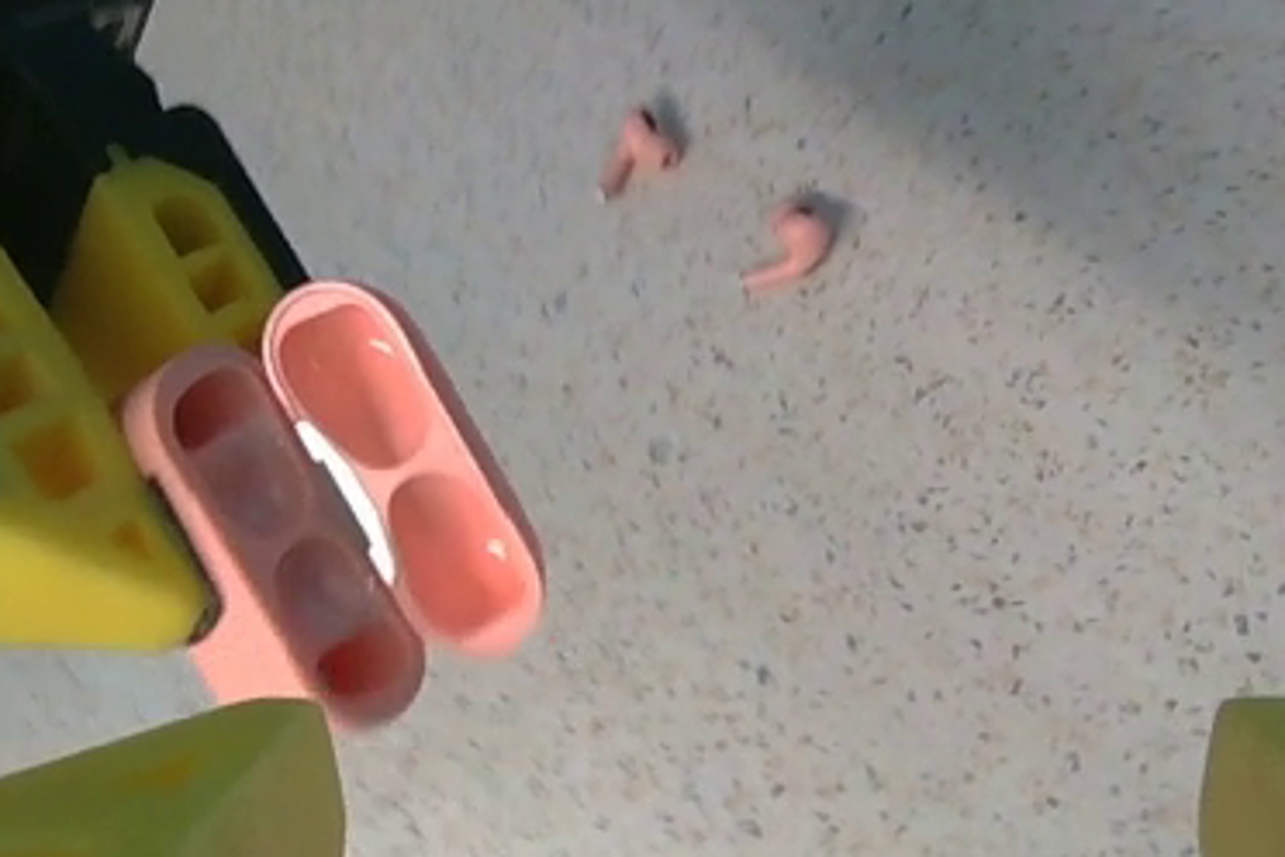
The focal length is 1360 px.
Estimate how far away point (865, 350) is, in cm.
38.4
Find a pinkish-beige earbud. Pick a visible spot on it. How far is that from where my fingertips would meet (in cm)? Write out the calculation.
Where the fingertips would meet: pixel (767, 765), depth: about 9.3 cm
Pinkish-beige earbud: pixel (799, 222), depth: about 39.1 cm
Forward = object depth - fingertip depth = 39.1 - 9.3 = 29.8 cm
Right of the fingertips: about 1.4 cm
Down from the fingertips: about -4.6 cm
Distance = sqrt(forward^2 + right^2 + down^2) = sqrt(29.8^2 + 1.4^2 + (-4.6)^2) = 30.2 cm
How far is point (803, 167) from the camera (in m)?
0.414
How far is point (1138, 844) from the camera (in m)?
0.312
